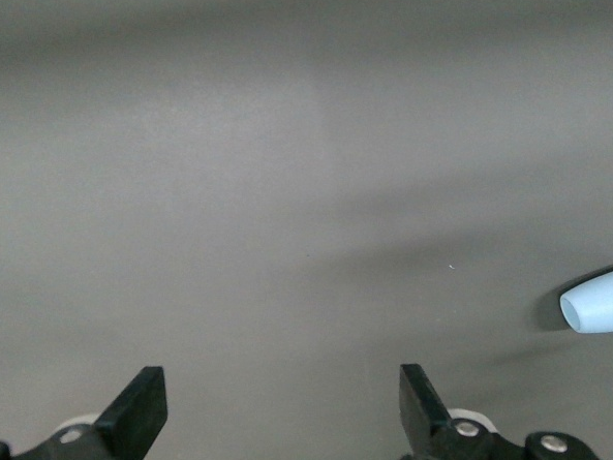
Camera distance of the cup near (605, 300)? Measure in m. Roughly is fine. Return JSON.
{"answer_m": 0.49}
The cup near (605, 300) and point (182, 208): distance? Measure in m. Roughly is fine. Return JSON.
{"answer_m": 0.54}
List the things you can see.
Light blue rounded object, black gripper fingers, grey surface.
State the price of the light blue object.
I can't tell its price from the photo.
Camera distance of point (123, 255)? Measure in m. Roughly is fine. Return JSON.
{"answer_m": 0.52}
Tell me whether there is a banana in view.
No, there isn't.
